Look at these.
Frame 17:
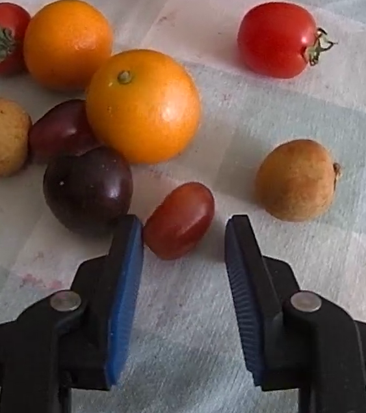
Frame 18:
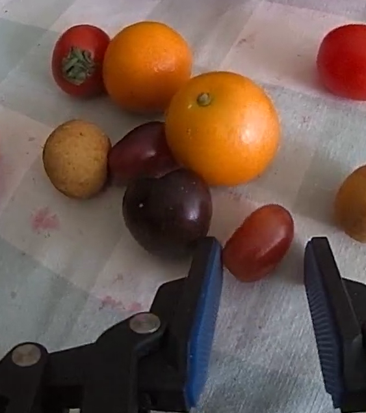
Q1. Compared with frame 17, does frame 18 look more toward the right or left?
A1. left

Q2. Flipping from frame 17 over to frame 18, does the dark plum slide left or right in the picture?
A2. right

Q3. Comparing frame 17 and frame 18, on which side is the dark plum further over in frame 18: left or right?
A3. right

